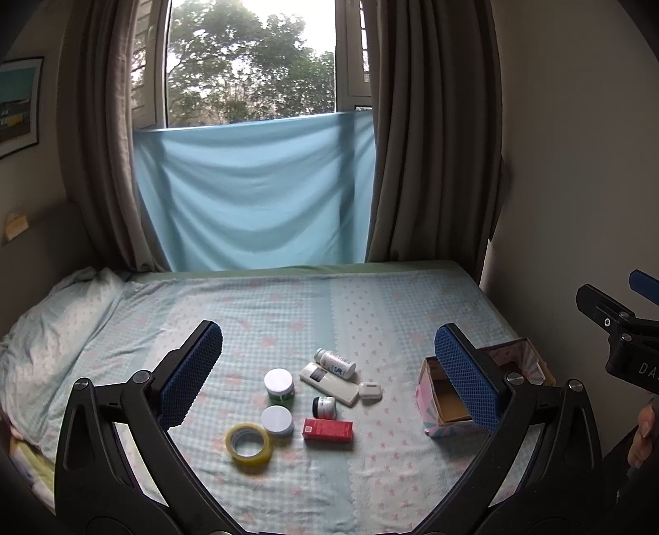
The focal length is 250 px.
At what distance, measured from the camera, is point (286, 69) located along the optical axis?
0.913 metres

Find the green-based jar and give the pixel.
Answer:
(279, 385)

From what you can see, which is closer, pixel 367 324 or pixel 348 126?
pixel 367 324

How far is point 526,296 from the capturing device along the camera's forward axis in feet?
2.519

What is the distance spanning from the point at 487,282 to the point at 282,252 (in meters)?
1.034

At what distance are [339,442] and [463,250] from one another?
0.980 meters

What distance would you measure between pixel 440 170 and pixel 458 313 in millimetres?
568

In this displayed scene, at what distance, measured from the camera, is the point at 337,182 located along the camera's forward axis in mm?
1139

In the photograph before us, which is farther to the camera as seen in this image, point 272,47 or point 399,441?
point 272,47

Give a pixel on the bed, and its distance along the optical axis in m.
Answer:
(371,296), 0.871 m

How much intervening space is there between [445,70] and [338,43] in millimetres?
483

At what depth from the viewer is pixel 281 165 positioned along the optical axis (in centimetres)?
108.4

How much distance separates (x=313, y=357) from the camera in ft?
2.147

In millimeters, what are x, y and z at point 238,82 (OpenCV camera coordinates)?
(-418, -776, 916)

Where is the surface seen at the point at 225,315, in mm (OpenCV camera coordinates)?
(-356, 217, 794)

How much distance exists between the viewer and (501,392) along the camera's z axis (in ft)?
0.199

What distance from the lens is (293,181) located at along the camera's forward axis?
44.09 inches

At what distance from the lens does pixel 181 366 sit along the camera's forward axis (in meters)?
0.079

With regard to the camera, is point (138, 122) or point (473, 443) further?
point (138, 122)

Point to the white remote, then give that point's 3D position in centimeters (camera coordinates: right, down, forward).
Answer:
(328, 383), at (-0.2, 32.3, 56.6)

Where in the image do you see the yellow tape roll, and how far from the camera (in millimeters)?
(248, 447), 412 millimeters

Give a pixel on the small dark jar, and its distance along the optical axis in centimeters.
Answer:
(324, 408), 47.5 centimeters

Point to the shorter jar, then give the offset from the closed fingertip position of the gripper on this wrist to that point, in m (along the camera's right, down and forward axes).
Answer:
[277, 421], offset (-0.112, 0.329, 0.318)
